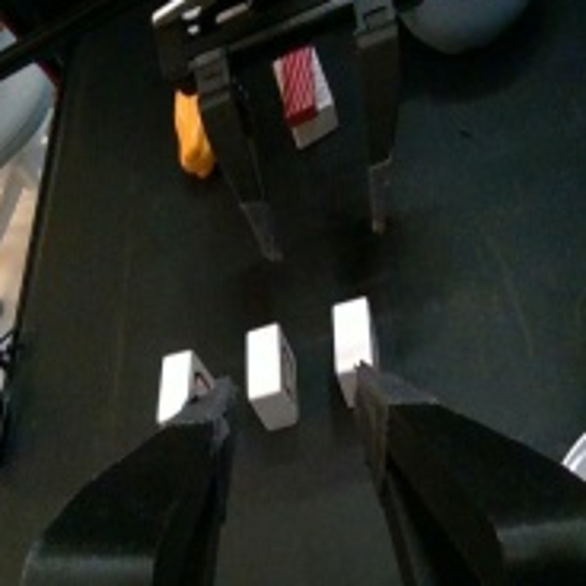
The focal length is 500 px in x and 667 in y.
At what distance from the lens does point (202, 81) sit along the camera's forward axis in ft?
0.846

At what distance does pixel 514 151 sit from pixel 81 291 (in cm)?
37.1

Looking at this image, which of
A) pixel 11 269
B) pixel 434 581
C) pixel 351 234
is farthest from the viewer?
pixel 11 269

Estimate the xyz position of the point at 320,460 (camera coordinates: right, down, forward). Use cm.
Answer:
(1.7, 7.9, 31.1)

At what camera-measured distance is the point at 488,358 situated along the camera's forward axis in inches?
11.91

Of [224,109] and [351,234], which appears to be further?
[351,234]

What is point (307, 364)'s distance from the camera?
1.124ft

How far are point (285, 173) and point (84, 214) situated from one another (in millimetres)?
219

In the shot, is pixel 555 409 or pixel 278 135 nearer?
pixel 555 409

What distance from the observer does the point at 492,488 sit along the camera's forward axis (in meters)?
0.074

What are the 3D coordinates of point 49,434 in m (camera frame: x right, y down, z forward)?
(-0.198, 0.086, 0.393)

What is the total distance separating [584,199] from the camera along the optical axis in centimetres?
32.9

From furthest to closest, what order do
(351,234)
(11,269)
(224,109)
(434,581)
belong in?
1. (11,269)
2. (351,234)
3. (224,109)
4. (434,581)

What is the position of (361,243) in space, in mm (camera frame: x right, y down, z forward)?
(50, -27, 372)

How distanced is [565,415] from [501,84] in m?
0.207

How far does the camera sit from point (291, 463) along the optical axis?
31.6 cm

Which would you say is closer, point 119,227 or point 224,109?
point 224,109

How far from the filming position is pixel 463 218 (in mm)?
351

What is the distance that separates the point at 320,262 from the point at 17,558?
28.0 cm

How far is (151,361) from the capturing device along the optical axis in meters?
0.390

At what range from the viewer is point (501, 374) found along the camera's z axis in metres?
0.296

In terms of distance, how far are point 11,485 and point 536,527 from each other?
421 mm

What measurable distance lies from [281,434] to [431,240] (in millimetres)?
144
